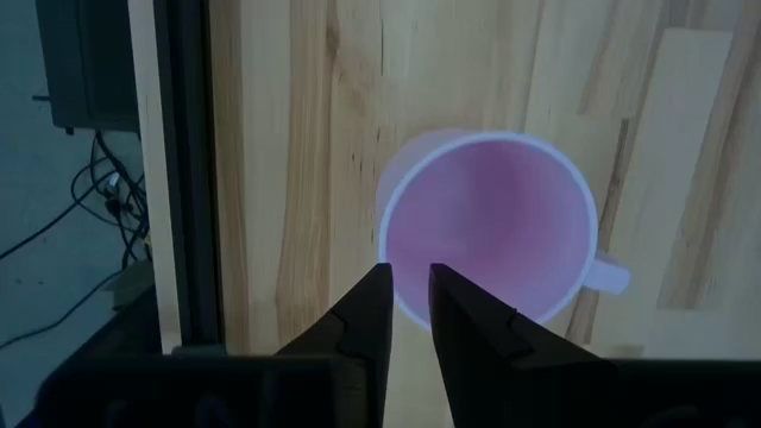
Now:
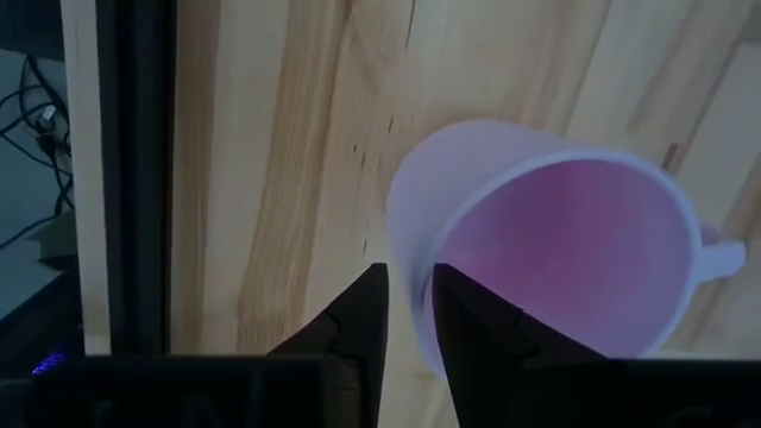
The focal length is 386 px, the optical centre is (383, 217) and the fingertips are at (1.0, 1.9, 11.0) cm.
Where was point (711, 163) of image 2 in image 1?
[663, 136]
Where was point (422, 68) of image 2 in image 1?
[397, 88]
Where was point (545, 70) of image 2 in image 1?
[497, 76]
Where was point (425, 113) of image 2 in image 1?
[405, 123]
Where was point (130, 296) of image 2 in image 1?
[194, 294]
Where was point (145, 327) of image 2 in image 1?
[205, 321]
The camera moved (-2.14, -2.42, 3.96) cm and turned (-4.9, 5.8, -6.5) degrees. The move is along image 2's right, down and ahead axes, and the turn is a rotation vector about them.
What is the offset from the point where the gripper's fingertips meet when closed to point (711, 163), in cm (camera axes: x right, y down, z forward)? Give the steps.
Same point in image 1: (663, 136)
Lens distortion: small
Without the rotation = (663, 136) rotated by (4.9, -5.8, 6.5) degrees = (620, 136)
Parallax in x = 620 - 711 = -91 px
Pixels from centre = 620 - 383 = 237 px
Depth = (focal length · move right - pixels from centre · move ahead) / parallax = (386 · (-2.14) - 237 · 3.96) / (-91) = (-826.04 - 938.52) / (-91) = -1764.56 / (-91) = 19.4 cm
Right of the camera ≈ 16.8 cm
Down from the camera ≈ -2.7 cm
From the fingertips = (right, down, depth) - fingertips = (16.8, -2.7, 19.4) - (1.0, 1.9, 11.0) = (15.8, -4.6, 8.4) cm
Is that point where the fingertips would close? no
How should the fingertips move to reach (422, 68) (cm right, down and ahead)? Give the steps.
Same point in image 1: (397, 88)
Lens distortion: small
Without the rotation = (397, 88) rotated by (4.9, -5.8, 6.5) degrees = (375, 51)
Parallax in x = 375 - 422 = -47 px
Pixels from centre = 375 - 383 = -8 px
Depth = (focal length · move right - pixels from centre · move ahead) / parallax = (386 · (-2.14) - (-8) · 3.96) / (-47) = (-826.04 - (-31.68)) / (-47) = -794.36 / (-47) = 16.9 cm
Right of the camera = (x - centre x) · depth / focal length = (422 - 383) · 16.9 / 386 = 1.7 cm
Down from the camera = (y - centre y) · depth / focal length = (68 - 217) · 16.9 / 386 = -6.5 cm
From the fingertips = (right, down, depth) - fingertips = (1.7, -6.5, 16.9) - (1.0, 1.9, 11.0) = (0.7, -8.4, 5.9) cm
Is that point where the fingertips would close? no
